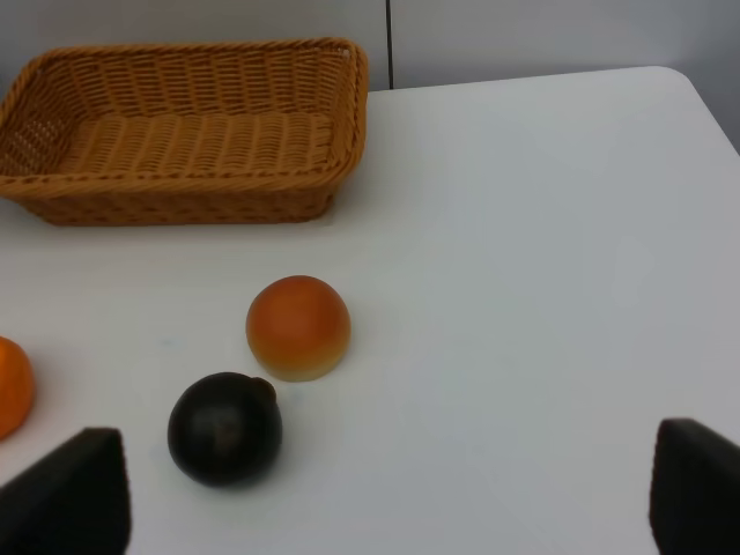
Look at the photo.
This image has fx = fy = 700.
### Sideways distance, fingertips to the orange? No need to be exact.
20 centimeters to the left

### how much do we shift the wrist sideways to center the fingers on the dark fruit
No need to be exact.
7 centimeters to the left

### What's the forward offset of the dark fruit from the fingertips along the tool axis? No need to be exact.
around 21 centimeters

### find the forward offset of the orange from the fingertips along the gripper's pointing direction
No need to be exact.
around 27 centimeters

